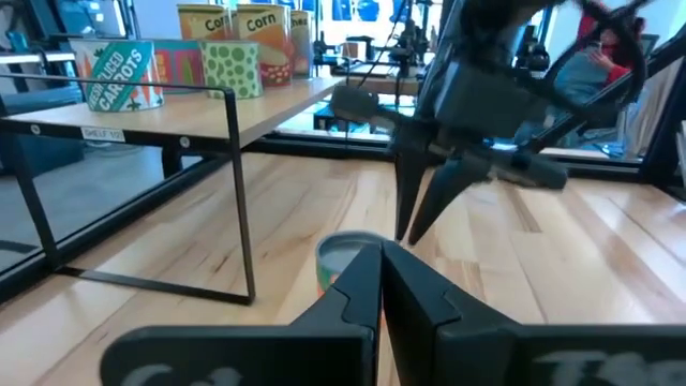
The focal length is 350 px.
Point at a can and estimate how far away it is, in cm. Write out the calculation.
Position in the image: (204, 17)
Opposite edges: (180, 21), (230, 21)
Apparent size = 230 − 180 = 50 px
Actual size ≈ 6.6 cm
Distance from the camera = focal length × actual size / apparent size = 350 × 6.6 / 50 = 46.2 cm
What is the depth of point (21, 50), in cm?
283.3
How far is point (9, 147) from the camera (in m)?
0.28
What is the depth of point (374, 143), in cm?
68.1
